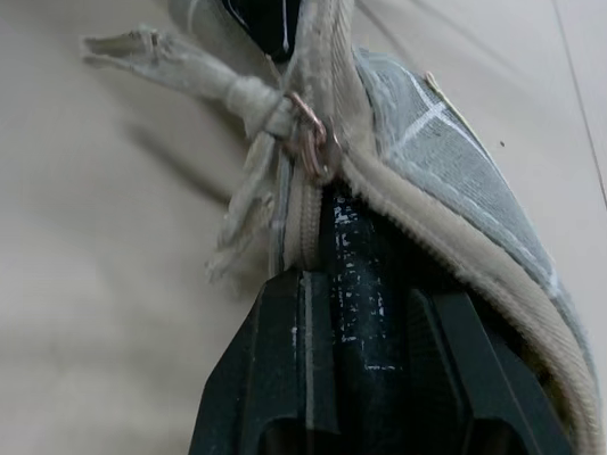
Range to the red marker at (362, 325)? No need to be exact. approximately 0.08 meters
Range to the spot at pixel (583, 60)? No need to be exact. approximately 0.35 meters
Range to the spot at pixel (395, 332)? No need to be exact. approximately 0.08 meters
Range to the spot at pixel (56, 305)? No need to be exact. approximately 0.13 meters
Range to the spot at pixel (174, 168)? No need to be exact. approximately 0.16 meters
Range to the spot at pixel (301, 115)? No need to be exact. approximately 0.09 meters
